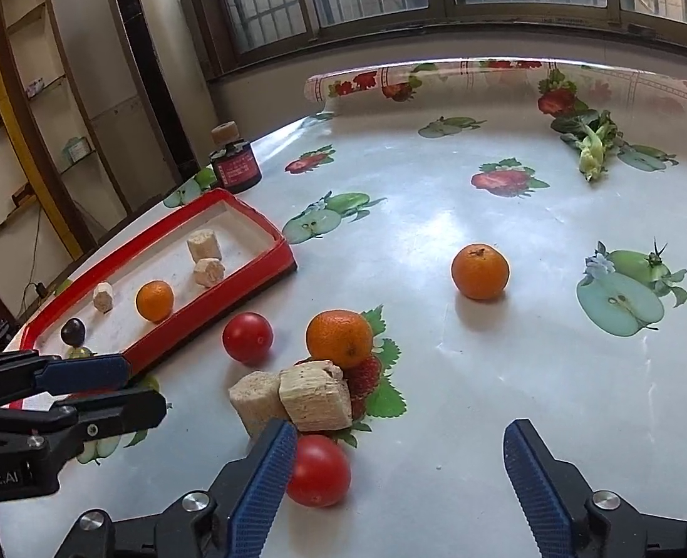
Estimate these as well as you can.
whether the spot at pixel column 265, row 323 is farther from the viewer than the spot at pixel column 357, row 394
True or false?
true

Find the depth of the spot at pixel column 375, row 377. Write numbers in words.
eight inches

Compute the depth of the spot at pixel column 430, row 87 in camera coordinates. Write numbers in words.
twenty-two inches

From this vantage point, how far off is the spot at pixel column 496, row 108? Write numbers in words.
twenty inches

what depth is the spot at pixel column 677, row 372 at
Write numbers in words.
six inches

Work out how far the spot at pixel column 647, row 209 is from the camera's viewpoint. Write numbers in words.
ten inches

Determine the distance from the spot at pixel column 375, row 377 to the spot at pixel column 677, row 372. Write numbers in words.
seven inches

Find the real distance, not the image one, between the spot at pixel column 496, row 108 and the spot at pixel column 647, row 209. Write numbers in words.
thirteen inches

